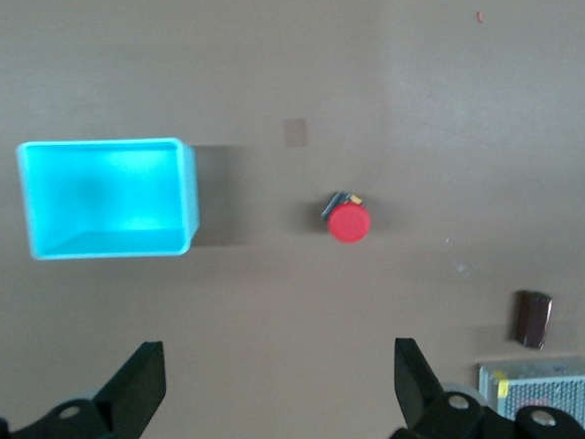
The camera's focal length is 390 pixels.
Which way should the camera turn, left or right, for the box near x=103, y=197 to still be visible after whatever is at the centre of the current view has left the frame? left
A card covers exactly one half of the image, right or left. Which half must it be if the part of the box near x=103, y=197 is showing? right
